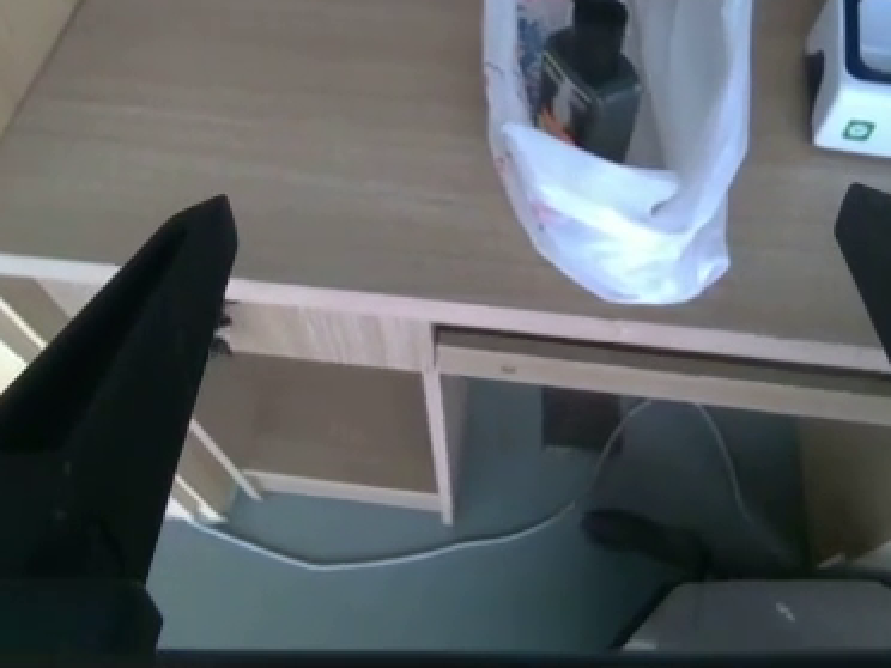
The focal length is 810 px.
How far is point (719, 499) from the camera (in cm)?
113.1
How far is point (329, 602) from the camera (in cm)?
106.8
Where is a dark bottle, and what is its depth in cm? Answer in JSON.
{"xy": [590, 84], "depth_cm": 47.1}
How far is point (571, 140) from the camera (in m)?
0.507
